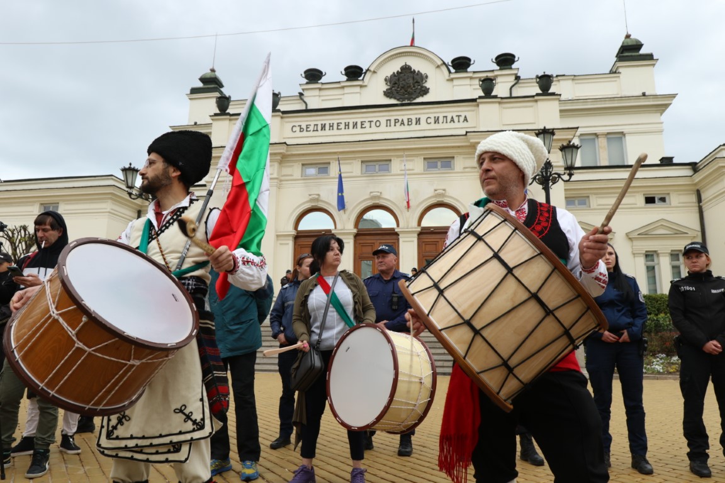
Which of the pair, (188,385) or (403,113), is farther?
(403,113)

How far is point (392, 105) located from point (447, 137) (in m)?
3.00

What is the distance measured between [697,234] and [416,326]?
25.4 m

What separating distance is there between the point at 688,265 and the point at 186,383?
17.2 ft

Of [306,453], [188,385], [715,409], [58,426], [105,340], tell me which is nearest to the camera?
[105,340]

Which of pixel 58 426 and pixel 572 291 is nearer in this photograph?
pixel 572 291

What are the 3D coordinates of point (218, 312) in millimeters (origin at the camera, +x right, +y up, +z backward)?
(-1402, -687, -4996)

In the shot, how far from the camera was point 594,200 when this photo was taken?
24469 mm

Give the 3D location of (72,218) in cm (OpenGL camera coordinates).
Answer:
(-1528, 121, -2708)

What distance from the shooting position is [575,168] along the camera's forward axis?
24.7 m

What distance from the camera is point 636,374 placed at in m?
5.11

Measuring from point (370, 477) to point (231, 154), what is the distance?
3.03 metres

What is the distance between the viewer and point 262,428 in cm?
673

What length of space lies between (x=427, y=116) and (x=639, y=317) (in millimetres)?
17560

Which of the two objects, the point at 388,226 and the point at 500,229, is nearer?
the point at 500,229

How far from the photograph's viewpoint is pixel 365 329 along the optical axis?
398 cm

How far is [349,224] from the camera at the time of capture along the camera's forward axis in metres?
20.9

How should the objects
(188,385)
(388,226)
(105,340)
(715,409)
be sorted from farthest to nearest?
(388,226)
(715,409)
(188,385)
(105,340)

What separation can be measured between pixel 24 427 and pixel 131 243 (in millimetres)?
4580

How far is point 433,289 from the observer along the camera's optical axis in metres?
2.30

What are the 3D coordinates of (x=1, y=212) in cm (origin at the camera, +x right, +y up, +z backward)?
(-1962, 156, -2798)

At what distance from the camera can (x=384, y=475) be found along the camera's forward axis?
4.59 metres

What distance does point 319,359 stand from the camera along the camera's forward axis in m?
4.30
